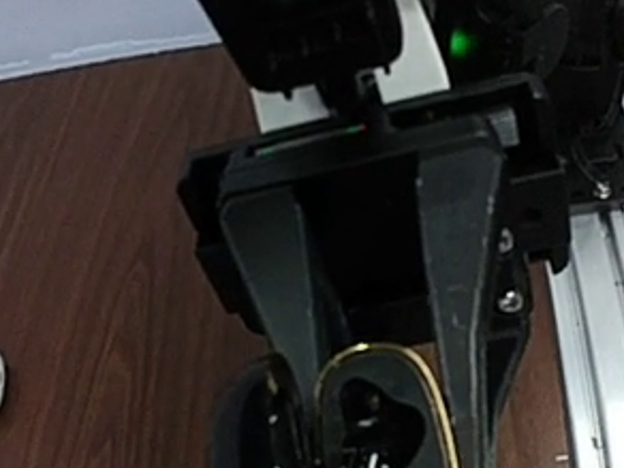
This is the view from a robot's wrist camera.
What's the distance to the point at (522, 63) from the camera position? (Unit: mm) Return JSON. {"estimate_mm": 270}
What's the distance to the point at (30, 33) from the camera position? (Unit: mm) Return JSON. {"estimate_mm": 746}
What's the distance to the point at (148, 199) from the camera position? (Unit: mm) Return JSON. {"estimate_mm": 555}
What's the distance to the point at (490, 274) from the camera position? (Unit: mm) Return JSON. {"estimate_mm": 144}
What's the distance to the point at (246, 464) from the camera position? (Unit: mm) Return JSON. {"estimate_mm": 114}
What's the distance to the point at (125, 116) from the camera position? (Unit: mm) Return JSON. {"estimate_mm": 630}
